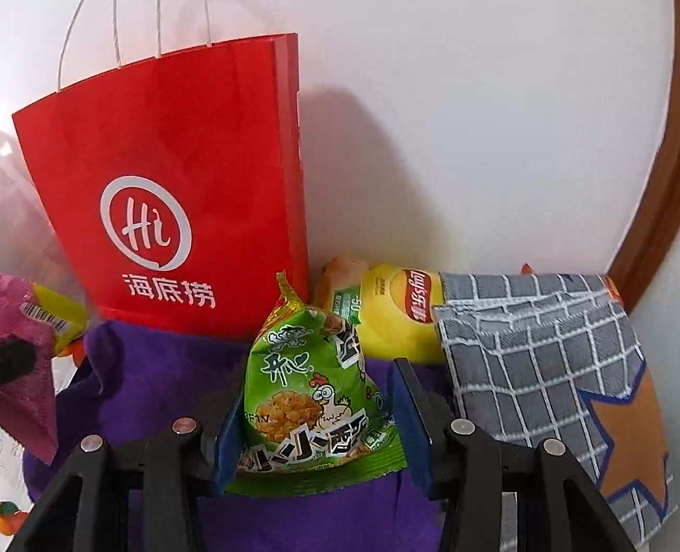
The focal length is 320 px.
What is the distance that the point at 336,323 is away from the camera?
3.89 inches

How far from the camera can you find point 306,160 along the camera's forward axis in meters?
0.300

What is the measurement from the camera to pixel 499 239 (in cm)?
35.4

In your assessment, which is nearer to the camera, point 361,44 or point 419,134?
point 361,44

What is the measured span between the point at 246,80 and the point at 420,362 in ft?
0.856

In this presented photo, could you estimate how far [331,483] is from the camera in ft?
0.309

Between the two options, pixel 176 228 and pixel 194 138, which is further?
pixel 176 228

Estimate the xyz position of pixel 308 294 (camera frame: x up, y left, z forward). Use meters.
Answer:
(-0.020, 0.033, 0.342)

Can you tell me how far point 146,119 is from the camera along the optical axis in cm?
14.6

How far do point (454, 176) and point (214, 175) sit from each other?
23.9 centimetres

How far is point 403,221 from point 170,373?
289mm

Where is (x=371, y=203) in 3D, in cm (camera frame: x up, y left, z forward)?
(7.6, -3.3, 32.9)

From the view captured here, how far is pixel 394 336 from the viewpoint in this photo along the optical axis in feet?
0.949

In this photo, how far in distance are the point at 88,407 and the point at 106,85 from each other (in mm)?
280

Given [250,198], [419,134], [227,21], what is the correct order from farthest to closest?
[419,134], [227,21], [250,198]

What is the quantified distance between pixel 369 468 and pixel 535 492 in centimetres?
6.0

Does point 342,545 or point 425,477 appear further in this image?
point 342,545

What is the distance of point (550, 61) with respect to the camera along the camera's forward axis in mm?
215

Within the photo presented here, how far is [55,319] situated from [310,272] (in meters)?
0.278

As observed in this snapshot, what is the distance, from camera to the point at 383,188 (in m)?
0.318

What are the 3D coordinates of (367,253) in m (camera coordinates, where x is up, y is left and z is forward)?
(0.026, -0.031, 0.366)

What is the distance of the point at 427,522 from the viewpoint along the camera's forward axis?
166 millimetres

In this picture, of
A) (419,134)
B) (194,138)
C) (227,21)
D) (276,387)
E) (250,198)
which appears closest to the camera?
(276,387)
